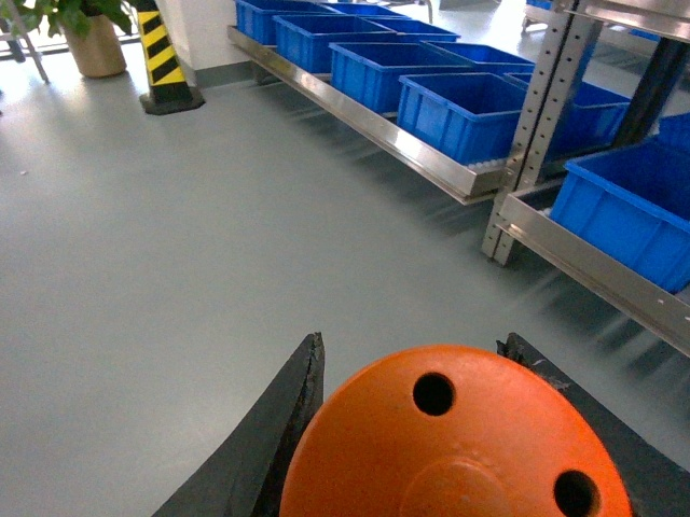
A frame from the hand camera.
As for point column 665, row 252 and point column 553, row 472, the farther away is point column 665, row 252.
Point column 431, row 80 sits 150.9 centimeters from the camera.
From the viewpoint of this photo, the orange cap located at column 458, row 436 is 6.3 centimeters away.
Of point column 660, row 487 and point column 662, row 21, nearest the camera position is point column 660, row 487.
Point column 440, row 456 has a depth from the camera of 6.2 centimeters.
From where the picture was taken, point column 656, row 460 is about 6.5 centimeters away.
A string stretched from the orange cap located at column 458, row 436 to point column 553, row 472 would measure 1.4 centimeters.
